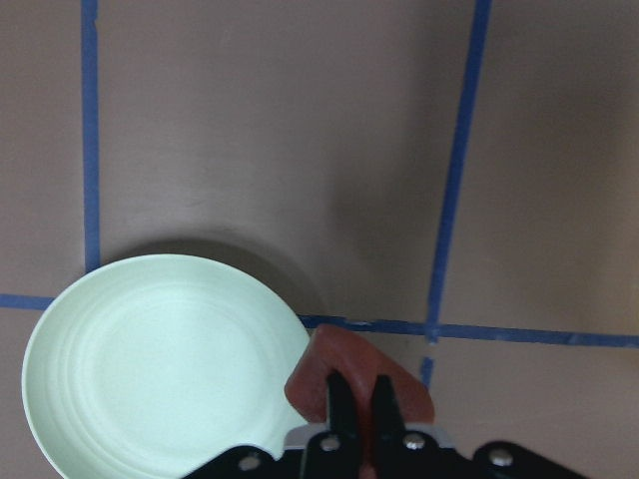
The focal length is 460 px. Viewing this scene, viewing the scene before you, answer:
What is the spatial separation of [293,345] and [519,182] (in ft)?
0.63

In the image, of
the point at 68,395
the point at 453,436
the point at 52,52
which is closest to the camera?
the point at 52,52

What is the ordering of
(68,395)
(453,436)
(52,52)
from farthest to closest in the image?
(453,436)
(68,395)
(52,52)

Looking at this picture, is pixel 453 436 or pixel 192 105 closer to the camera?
pixel 192 105

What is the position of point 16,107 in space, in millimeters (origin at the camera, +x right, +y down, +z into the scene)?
(-196, -86, 295)

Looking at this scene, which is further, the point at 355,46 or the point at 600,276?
the point at 600,276

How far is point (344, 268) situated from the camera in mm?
324

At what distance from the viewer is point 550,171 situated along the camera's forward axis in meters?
0.32

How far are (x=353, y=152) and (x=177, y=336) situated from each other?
0.18 metres

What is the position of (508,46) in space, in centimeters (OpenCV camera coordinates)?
(12.0, -12.6, 29.7)

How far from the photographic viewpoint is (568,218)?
32.3 centimetres

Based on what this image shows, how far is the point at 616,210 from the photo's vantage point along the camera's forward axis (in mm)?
323

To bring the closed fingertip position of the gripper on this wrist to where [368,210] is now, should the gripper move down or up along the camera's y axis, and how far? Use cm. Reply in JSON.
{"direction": "up", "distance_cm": 7.9}

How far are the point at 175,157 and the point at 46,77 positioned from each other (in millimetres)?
93

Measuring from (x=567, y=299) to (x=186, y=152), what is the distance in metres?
0.29

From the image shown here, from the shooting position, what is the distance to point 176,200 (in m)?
0.31

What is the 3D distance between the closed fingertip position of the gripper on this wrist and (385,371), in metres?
0.02

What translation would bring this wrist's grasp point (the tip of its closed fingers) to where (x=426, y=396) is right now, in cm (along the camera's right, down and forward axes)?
(2.6, 0.0, 1.0)

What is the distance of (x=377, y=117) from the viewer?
0.998 ft

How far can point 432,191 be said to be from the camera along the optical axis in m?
0.32

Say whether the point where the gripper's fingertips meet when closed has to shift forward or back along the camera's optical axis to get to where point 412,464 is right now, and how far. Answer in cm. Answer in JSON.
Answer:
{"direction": "back", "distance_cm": 5.4}

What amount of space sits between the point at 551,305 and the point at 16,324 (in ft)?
1.25

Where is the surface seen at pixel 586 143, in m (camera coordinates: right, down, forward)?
(0.179, -0.066, 0.312)

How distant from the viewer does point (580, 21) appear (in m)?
0.30

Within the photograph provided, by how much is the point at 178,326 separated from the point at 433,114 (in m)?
0.23

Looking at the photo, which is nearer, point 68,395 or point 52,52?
point 52,52

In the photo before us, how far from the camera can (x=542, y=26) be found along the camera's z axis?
0.970ft
